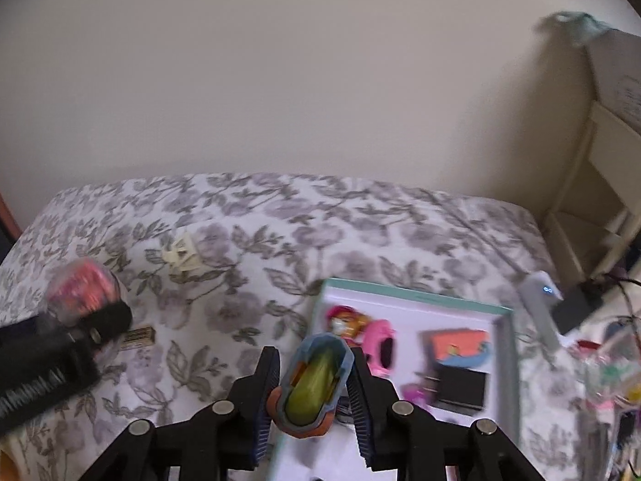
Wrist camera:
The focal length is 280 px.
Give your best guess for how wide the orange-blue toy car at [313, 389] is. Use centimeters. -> Roughly 2.2 centimetres.
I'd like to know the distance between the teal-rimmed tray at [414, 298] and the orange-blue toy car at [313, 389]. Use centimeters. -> Roughly 24.0 centimetres.
